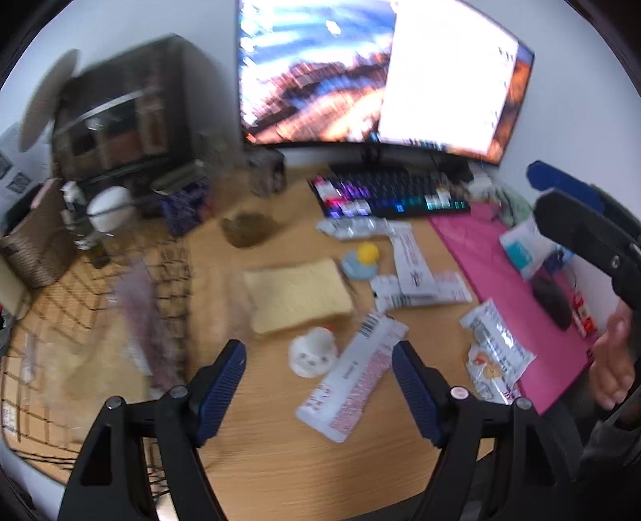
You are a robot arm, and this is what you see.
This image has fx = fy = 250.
Q: The pink mat @ <501, 265> and the surface at <430, 449>: distance?
A: The distance separating the pink mat @ <501, 265> and the surface at <430, 449> is roughly 33.0 cm.
Q: Does the white-and-red packet @ <353, 379> appear deeper in the image than the surface at <487, 94>? Write 1 for yes and 0 for no.
A: 0
Q: The white-and-red packet @ <353, 379> is how far from the keyboard @ <389, 194>?
A: Between the keyboard @ <389, 194> and the white-and-red packet @ <353, 379>, the distance is 30.7 cm.
Q: the depth at the snack bag @ <495, 349>?
A: The snack bag @ <495, 349> sits 22.7 cm from the camera.
Q: how far past the surface at <322, 275> is the keyboard @ <389, 194>, depth-wise
A: In this image, the keyboard @ <389, 194> is behind the surface at <322, 275> by roughly 11.2 cm.
